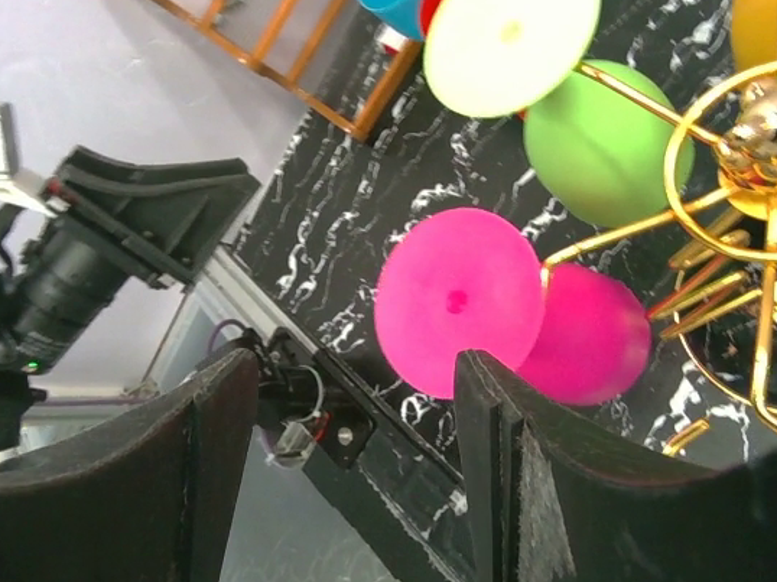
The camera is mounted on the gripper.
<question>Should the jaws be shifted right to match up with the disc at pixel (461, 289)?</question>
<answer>yes</answer>
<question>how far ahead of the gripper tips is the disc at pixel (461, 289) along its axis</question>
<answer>6.3 centimetres</answer>
